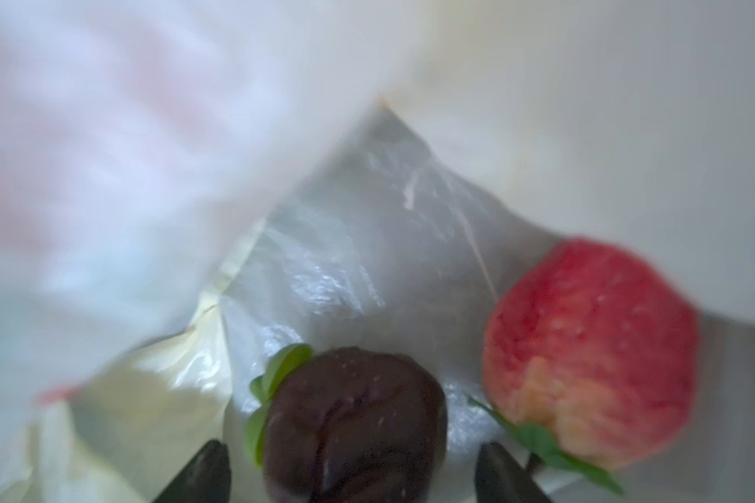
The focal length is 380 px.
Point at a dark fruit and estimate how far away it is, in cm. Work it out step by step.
Location: (355, 418)
Edge pixels: (268, 417), (433, 476)
Apparent span = √((433 − 268)² + (476 − 417)²) = 175 px
Real span ≈ 5.0 cm
Depth = focal length × real span / apparent span = 380 × 5.0 / 175 = 10.9 cm
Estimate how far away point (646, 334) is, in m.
0.097
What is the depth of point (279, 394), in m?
0.122
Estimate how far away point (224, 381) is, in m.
0.165
